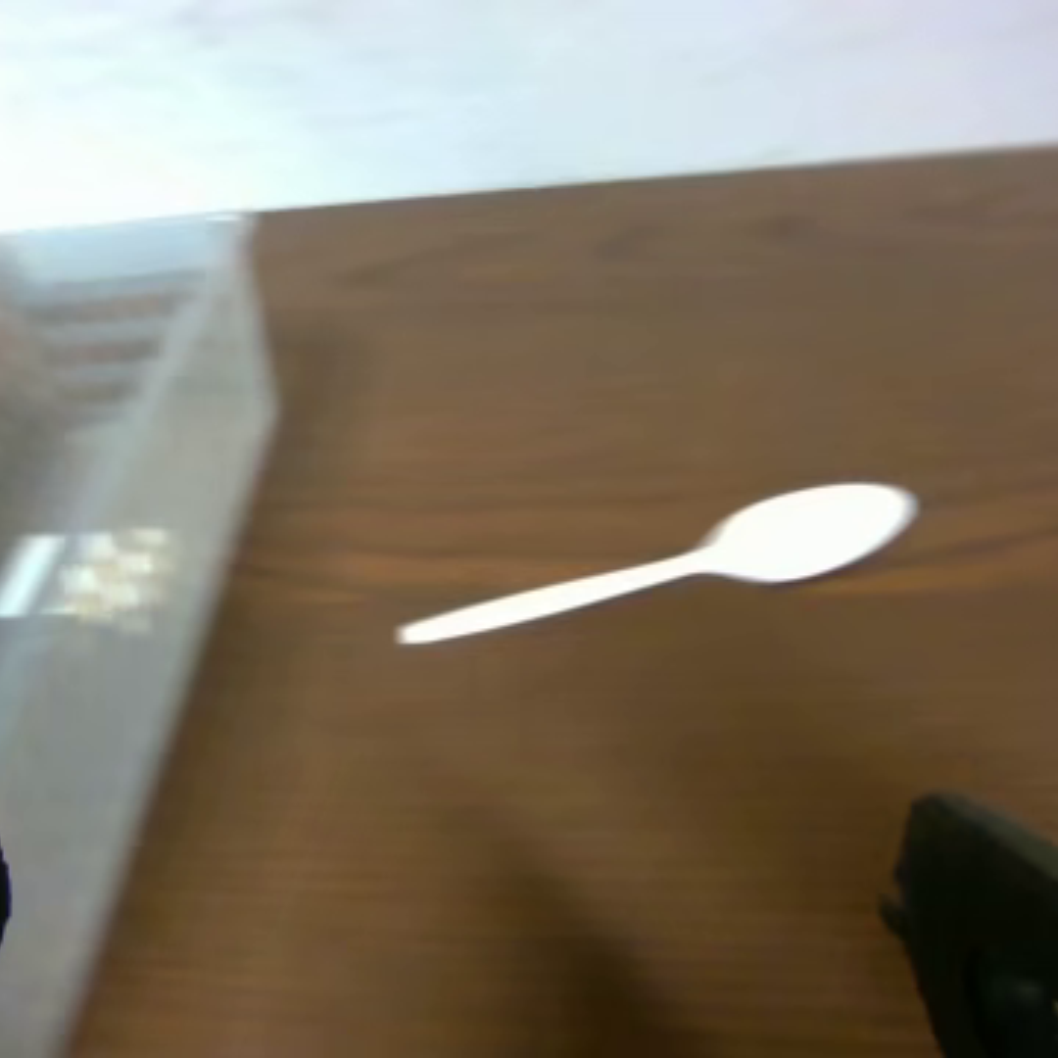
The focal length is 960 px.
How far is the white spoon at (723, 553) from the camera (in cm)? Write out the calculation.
Physical size ≈ 18.5 cm
Opposite edges: (398, 635), (914, 506)
Size in the image = √((914 − 398)² + (635 − 506)²) = 532 px
Distance = focal length × physical size / size in the image = 960 × 18.5 / 532 = 33.4 cm
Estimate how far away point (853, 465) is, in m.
0.352
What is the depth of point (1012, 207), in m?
0.478
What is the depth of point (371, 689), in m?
0.304
